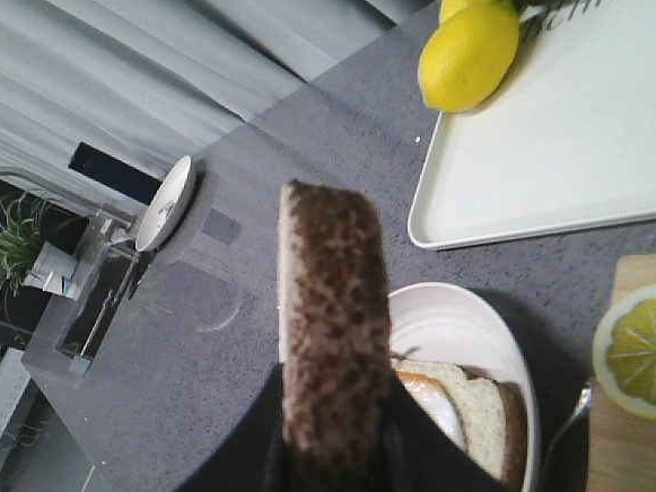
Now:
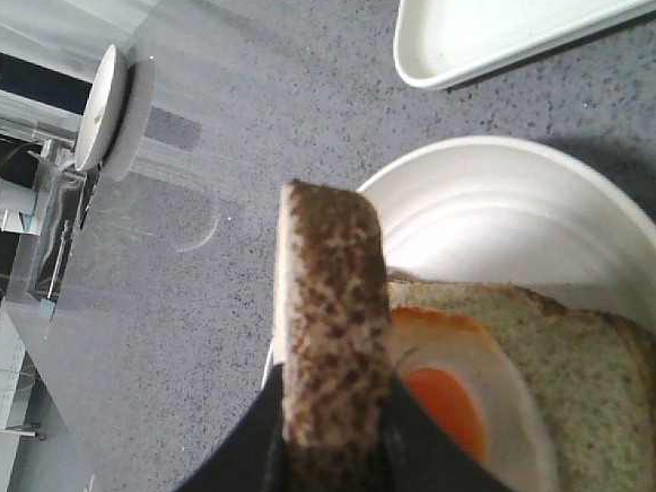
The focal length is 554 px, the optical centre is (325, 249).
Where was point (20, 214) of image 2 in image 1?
[63, 278]
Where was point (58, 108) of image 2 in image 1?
[126, 196]
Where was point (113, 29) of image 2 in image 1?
[188, 143]
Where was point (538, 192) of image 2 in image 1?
[473, 317]
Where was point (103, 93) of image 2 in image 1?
[173, 191]
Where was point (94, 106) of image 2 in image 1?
[161, 200]
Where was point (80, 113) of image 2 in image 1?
[146, 203]
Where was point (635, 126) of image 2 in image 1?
[525, 290]
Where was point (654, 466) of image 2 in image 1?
[502, 451]
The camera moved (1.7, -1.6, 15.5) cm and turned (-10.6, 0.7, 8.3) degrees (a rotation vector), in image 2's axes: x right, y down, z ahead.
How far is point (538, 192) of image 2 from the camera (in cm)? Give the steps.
Match in image 1: (473, 317)
Lens distortion: small
Without the rotation = (473, 317) rotated by (10.6, -0.7, -8.3) degrees = (466, 193)
Shift in x = 466 - 538 = -72 px
Pixels from centre = 466 - 325 = 141 px
Depth = (focal length * move right - pixels from centre * move ahead) / shift = (554 * 1.7 - 141 * 15.5) / (-72) = (941.8 - 2185.5) / (-72) = -1243.7 / (-72) = 17.3 cm
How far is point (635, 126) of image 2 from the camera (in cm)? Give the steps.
Match in image 1: (525, 290)
Lens distortion: small
Without the rotation = (525, 290) rotated by (10.6, -0.7, -8.3) degrees = (515, 159)
Shift in x = 515 - 635 = -120 px
Pixels from centre = 515 - 325 = 190 px
Depth = (focal length * move right - pixels from centre * move ahead) / shift = (554 * 1.7 - 190 * 15.5) / (-120) = (941.8 - 2945) / (-120) = -2003.2 / (-120) = 16.7 cm
